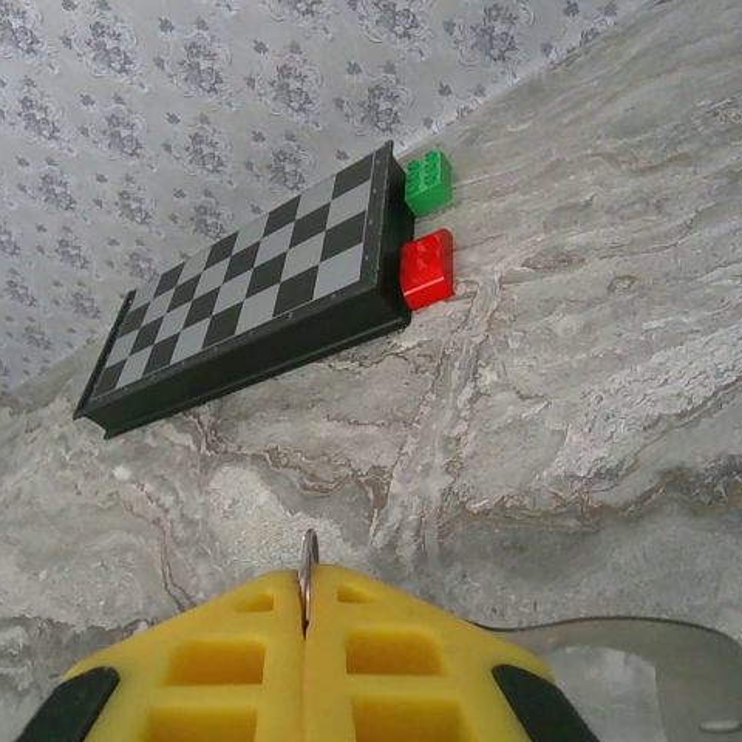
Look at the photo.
1. In image coordinates, is the chessboard at [249, 302] located right or left of the red block at [427, 268]?
Left
2. which direction does the green block at [427, 181] need to be dragged to reach the chessboard at [249, 302], right or left?
Left
3. I need to know whether the red block at [427, 268] is narrow enough for fingers that open to 3 in. Is it? Answer yes or no.
Yes
4. Which direction on screen, down or up, brings the chessboard at [249, 302] to the green block at [427, 181]?
Up
